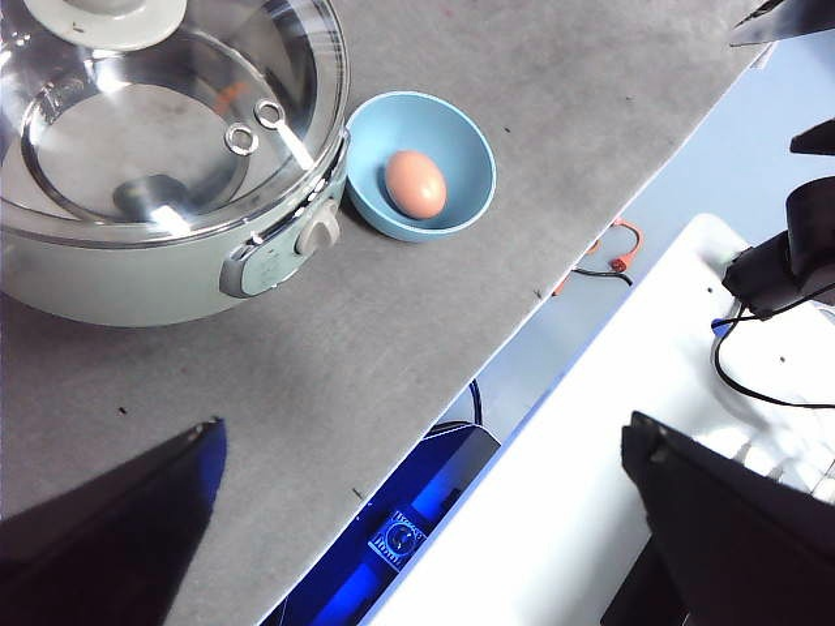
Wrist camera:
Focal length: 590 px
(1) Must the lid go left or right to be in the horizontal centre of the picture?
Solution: Right.
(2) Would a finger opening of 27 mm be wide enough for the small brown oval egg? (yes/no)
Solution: No.
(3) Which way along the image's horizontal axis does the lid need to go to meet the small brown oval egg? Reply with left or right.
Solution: Right.
